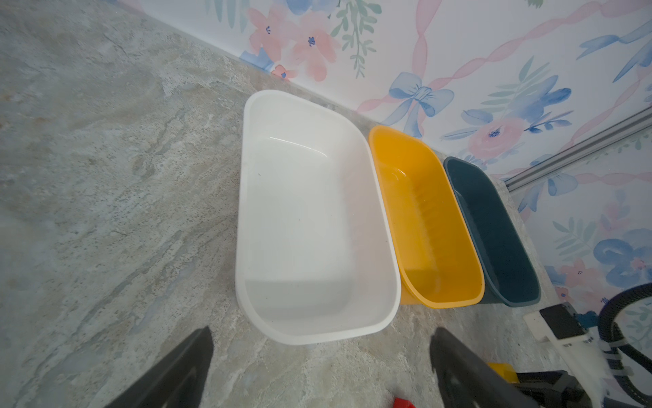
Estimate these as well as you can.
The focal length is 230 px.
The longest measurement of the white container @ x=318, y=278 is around two hundred forty-three millimetres.
